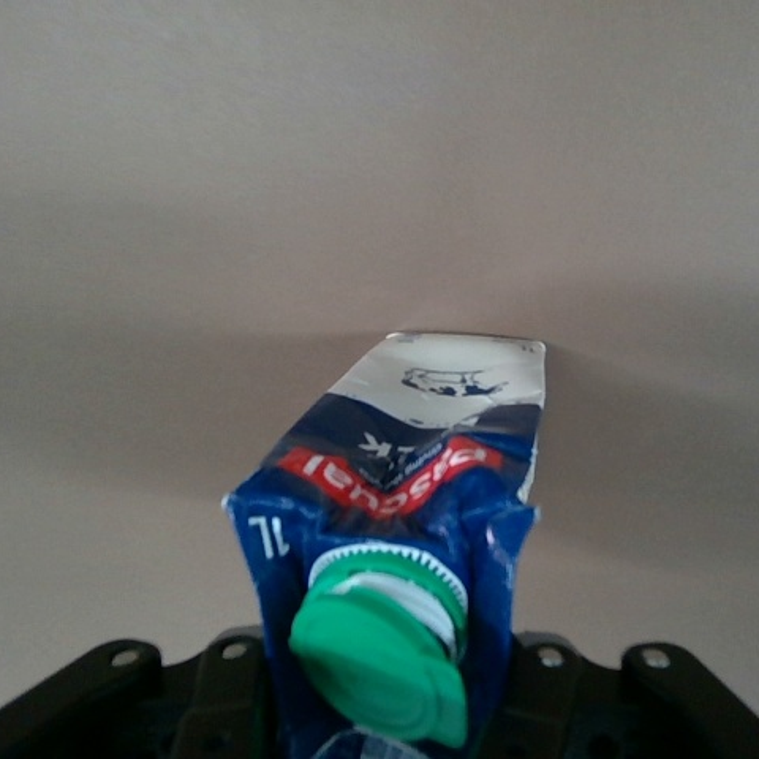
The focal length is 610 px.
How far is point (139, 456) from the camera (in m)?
0.324
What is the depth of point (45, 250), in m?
0.291
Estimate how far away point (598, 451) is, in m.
0.302
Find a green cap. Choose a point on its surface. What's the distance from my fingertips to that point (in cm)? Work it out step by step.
Where the fingertips would meet: pixel (400, 604), depth ≈ 16.4 cm
Green cap: pixel (381, 668), depth ≈ 11.3 cm
Forward = object depth - fingertip depth = 11.3 - 16.4 = -5.1 cm
Right of the fingertips ≈ 0.0 cm
Down from the fingertips ≈ -0.7 cm
Distance = sqrt(forward^2 + right^2 + down^2) = sqrt((-5.1)^2 + 0.0^2 + (-0.7)^2) = 5.1 cm
